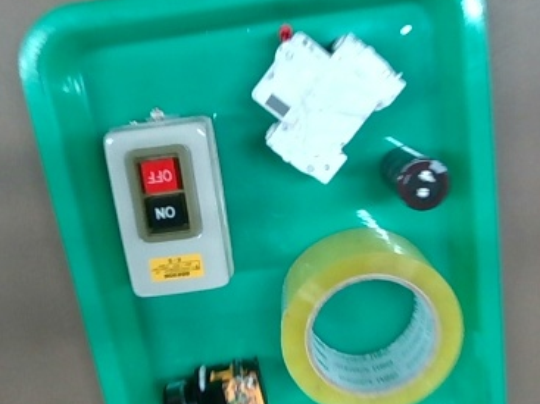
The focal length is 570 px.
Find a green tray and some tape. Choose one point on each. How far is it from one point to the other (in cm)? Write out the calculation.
Green tray: pixel (180, 50), depth ≈ 34.1 cm
Tape: pixel (386, 381), depth ≈ 36.8 cm
Gap in the image plane ≈ 24.3 cm
Depth gap = 36.8 − 34.1 = 2.7 cm
Straight-line distance = √(gap in the image plane² + depth gap²) = √(24.3² + 2.7²) = 24.4 cm
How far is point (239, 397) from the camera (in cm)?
37.5
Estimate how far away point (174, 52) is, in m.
0.341
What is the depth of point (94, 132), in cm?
34.9
